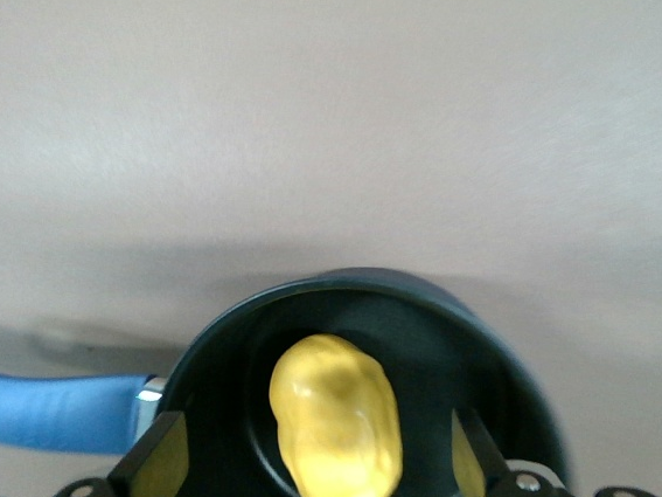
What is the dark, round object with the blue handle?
It is a cooking pot or pan.

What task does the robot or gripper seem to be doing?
Moving a yellow food-like item into or out of a pot

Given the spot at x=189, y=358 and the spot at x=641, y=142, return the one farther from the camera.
The spot at x=641, y=142.

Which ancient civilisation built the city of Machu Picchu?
The Inca civilisation built Machu Picchu.

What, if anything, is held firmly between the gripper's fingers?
Nothing clearly; the fingers are apart

